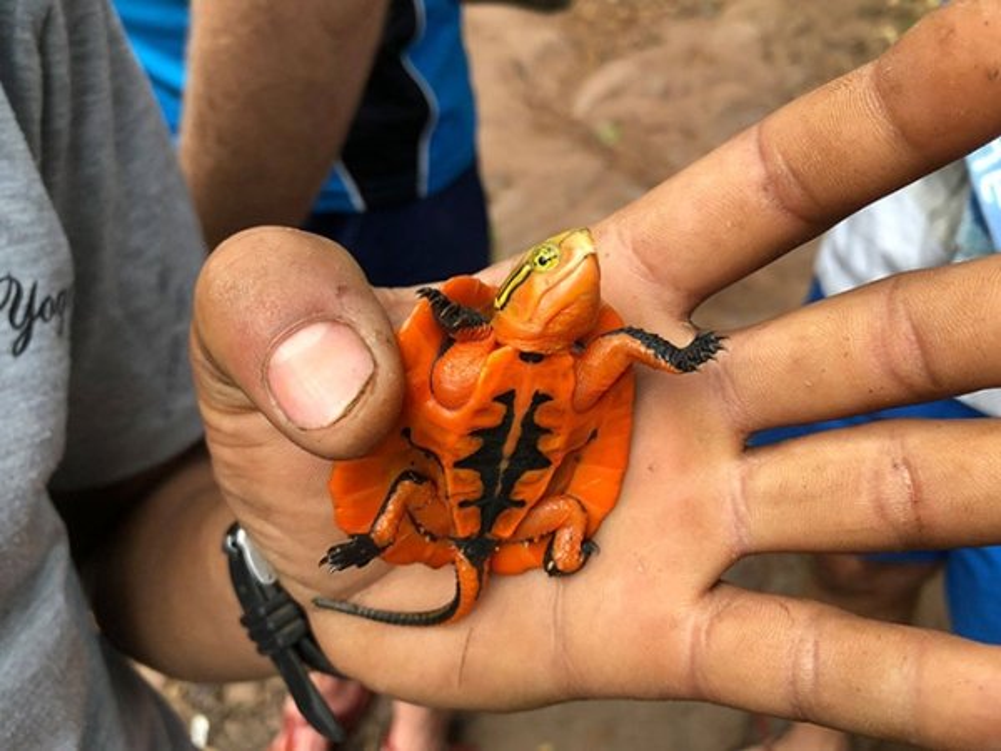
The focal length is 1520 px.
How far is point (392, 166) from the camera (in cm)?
30.7
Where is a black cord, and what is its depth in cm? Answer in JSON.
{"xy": [281, 631], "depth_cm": 22.0}
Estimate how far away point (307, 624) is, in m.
0.222
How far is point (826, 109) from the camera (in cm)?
19.8
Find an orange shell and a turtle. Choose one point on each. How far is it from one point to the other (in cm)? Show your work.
Orange shell: pixel (456, 438), depth ≈ 20.6 cm
Turtle: pixel (501, 429), depth ≈ 20.8 cm
Gap in the image plane ≈ 0.6 cm
Depth gap = 20.8 - 20.6 = 0.2 cm
Distance = √(gap in the image plane² + depth gap²) = √(0.6² + 0.2²) = 0.6 cm
